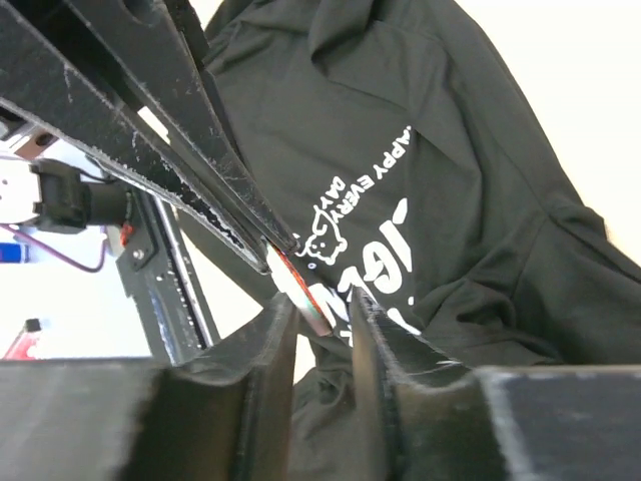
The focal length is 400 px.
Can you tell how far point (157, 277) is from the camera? About 558 millimeters.
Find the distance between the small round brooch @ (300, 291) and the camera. About 131 millimeters.
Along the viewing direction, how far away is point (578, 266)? About 236 millimeters.
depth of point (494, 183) About 276 millimeters.
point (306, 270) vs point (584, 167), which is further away Point (306, 270).
